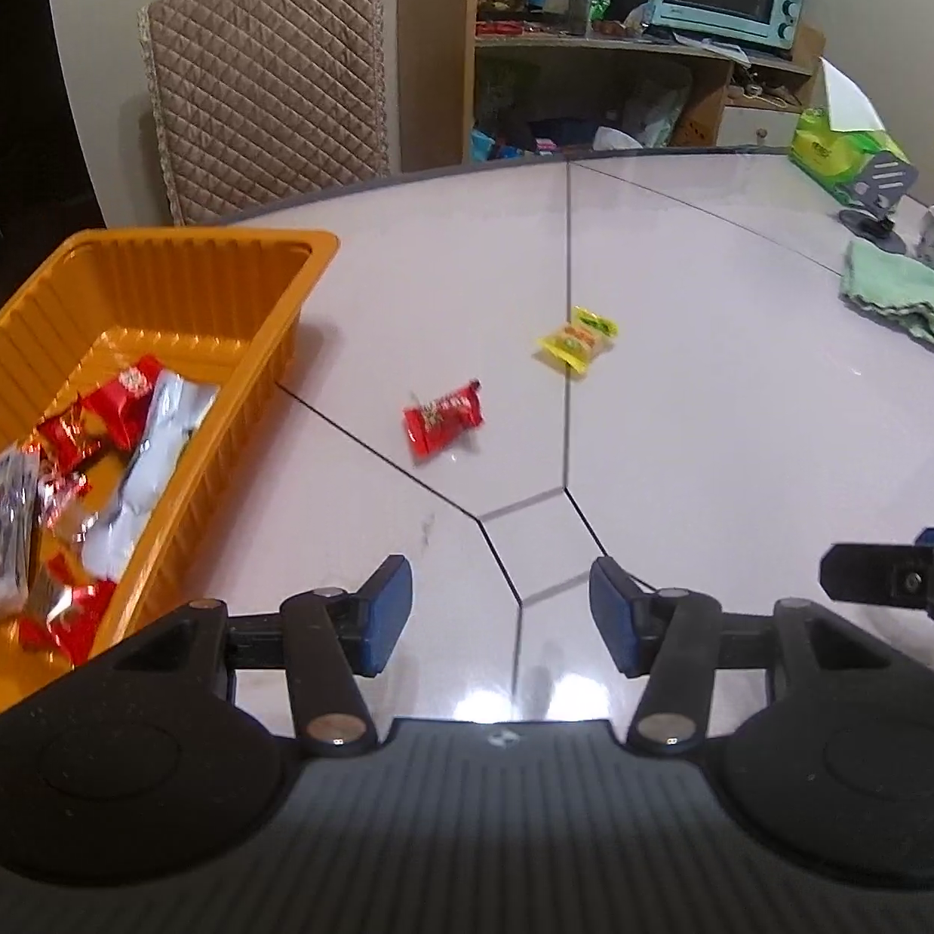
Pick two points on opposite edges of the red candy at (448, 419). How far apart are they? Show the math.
True size: about 3.7 cm
Edges: (409, 436), (480, 406)
Size in pixels = sqrt((480 - 409)^2 + (436 - 406)^2) = 77 px
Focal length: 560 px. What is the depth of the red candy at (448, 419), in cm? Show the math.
Distance from the camera = focal length * true size / size in pixels = 560 * 3.7 / 77 = 26.9 cm
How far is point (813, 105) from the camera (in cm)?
105.6
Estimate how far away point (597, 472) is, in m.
0.273
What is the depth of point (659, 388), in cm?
31.4
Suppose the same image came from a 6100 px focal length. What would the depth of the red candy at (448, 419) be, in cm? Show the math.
Distance from the camera = focal length * true size / size in pixels = 6100 * 3.7 / 77 = 293.1 cm
